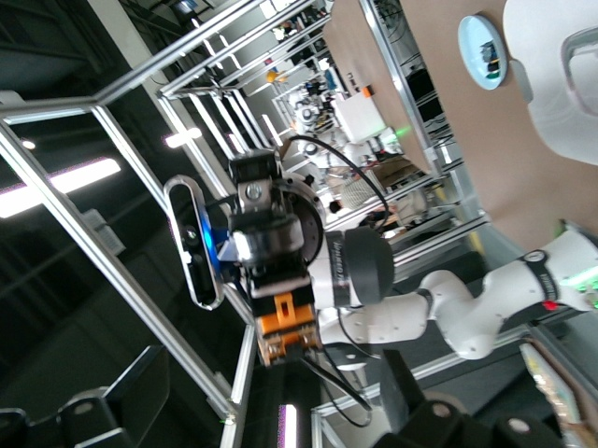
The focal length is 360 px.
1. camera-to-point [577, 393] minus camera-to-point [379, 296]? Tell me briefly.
Roughly 104.7 centimeters.
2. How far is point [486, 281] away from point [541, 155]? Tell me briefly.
Just about 33.8 centimeters.
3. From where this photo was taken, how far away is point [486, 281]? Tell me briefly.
Somewhere near 92.1 centimeters.
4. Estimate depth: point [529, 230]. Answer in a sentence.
I'd say 116.7 centimeters.
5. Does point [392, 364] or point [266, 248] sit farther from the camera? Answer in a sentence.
My answer is point [266, 248].
